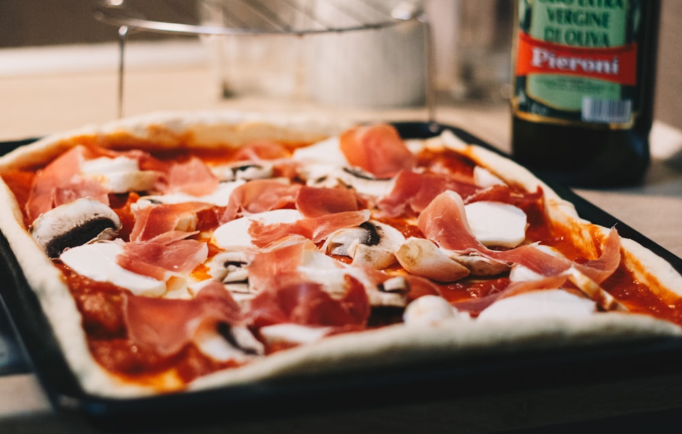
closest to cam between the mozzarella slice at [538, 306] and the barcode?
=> The mozzarella slice.
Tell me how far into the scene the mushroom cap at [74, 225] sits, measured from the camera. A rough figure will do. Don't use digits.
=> Fifty-seven centimetres.
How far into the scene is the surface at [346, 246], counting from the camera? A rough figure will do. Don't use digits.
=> Fifty-seven centimetres.
